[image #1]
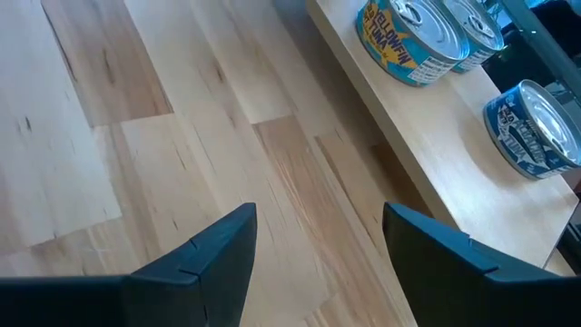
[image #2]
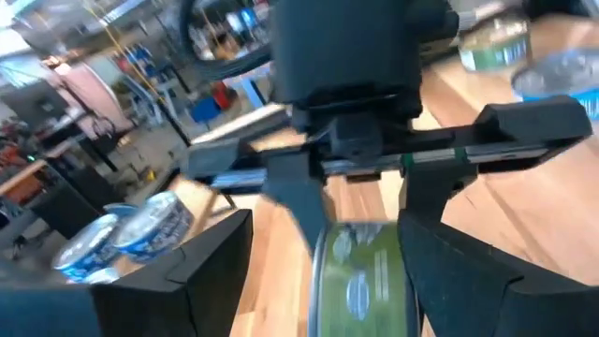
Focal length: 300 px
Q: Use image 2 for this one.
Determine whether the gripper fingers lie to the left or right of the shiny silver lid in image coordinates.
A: right
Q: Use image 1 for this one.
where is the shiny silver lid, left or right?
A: right
